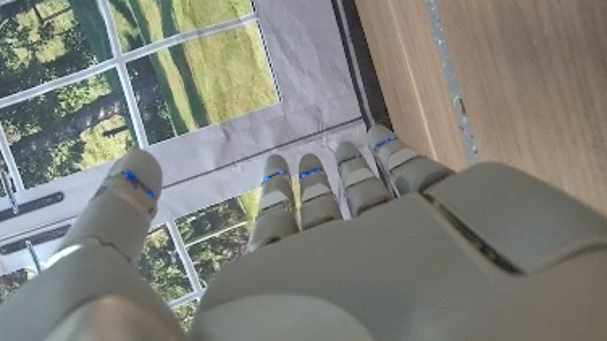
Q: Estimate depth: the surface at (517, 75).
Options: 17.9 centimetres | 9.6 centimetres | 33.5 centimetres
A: 17.9 centimetres
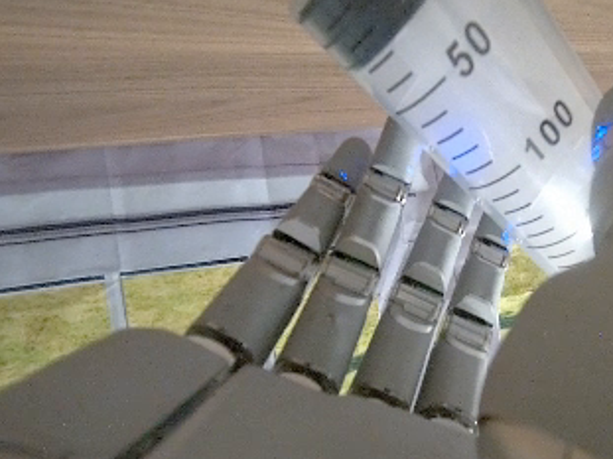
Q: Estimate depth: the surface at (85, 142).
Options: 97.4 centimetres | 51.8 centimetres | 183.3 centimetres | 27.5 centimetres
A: 51.8 centimetres
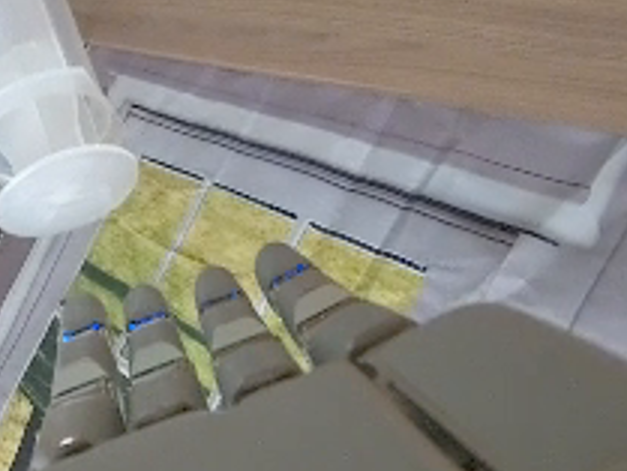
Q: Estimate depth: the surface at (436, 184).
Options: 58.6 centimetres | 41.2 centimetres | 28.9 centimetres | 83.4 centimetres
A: 58.6 centimetres
